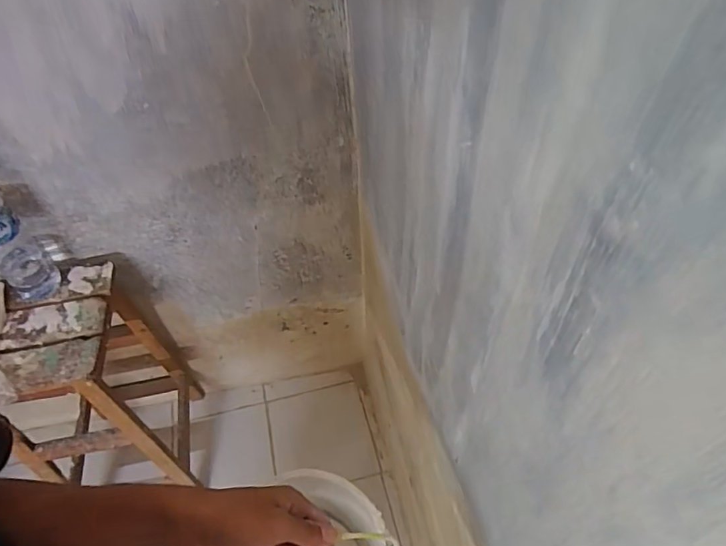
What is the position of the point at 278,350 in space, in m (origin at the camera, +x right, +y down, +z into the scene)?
(-0.259, 0.232, 1.506)

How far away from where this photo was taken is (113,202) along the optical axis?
3.352 ft

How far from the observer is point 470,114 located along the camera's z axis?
39.8 cm

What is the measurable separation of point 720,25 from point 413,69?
1.217 ft

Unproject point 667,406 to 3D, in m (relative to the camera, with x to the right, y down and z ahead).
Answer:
(0.146, 0.064, 0.254)

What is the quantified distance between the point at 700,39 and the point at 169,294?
1240 mm

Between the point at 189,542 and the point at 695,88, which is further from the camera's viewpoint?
the point at 189,542

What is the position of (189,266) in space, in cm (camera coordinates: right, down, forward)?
(-42.2, -1.7, 118.4)

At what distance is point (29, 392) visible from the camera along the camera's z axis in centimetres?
91.0

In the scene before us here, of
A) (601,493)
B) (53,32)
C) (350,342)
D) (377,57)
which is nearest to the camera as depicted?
(601,493)

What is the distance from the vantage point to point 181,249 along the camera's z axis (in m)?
1.141

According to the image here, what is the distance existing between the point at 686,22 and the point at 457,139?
249 mm

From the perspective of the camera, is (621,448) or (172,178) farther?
(172,178)

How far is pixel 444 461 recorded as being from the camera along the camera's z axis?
79.5cm

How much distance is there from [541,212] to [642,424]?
0.441 feet

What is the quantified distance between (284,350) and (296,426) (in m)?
0.242

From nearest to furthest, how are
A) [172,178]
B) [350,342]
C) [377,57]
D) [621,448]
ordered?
[621,448], [377,57], [172,178], [350,342]

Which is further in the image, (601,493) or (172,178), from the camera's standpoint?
(172,178)

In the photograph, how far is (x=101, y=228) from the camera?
41.54 inches

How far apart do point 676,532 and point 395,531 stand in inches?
47.28

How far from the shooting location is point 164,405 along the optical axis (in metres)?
1.525

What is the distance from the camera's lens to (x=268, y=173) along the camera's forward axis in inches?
40.98

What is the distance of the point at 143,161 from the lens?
966 mm
